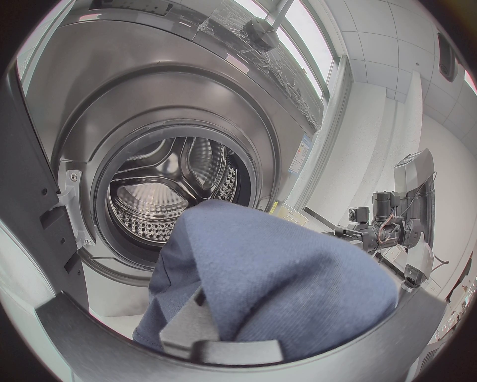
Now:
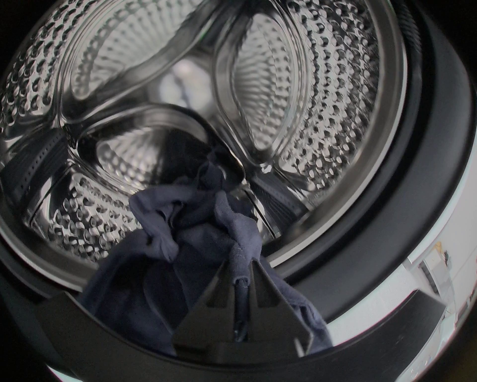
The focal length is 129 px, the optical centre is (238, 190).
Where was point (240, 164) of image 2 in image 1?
[193, 197]
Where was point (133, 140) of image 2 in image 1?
[140, 186]
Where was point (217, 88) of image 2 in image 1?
[181, 166]
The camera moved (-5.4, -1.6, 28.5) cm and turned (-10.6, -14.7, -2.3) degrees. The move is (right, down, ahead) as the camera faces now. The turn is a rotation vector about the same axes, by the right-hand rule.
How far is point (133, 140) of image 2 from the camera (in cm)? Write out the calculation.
In image 1: (140, 186)
Lens distortion: too large to triangulate
Depth by eye ≈ 18.1 cm
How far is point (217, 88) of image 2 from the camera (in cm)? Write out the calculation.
In image 1: (181, 166)
Lens distortion: too large to triangulate
Depth by eye ≈ 17.1 cm
